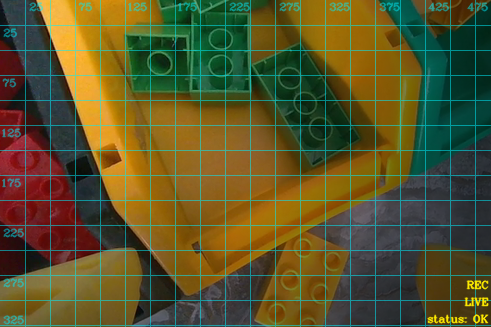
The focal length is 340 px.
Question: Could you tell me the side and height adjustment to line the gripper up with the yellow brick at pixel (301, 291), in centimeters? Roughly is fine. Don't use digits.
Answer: Right: one centimetre and down: seven centimetres.

